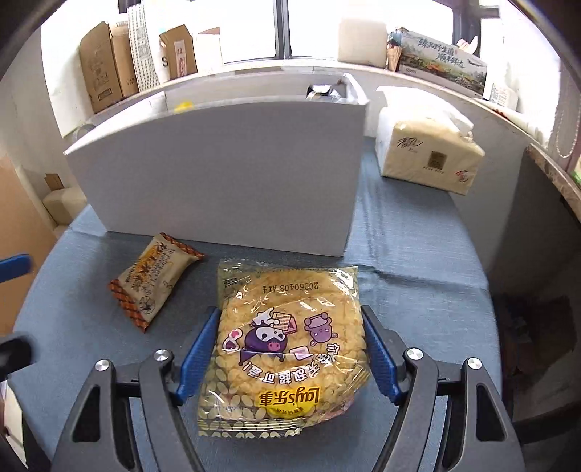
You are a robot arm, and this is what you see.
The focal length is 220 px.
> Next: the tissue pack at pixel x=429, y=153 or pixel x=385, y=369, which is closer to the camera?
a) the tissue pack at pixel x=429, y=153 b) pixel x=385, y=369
b) pixel x=385, y=369
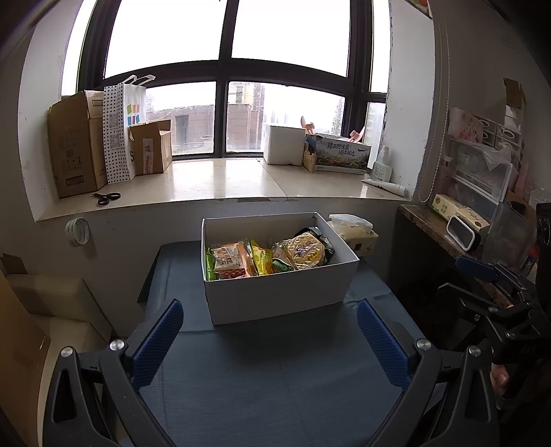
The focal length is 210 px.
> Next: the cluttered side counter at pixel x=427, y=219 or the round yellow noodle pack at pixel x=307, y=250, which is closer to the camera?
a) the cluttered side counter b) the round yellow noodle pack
b) the round yellow noodle pack
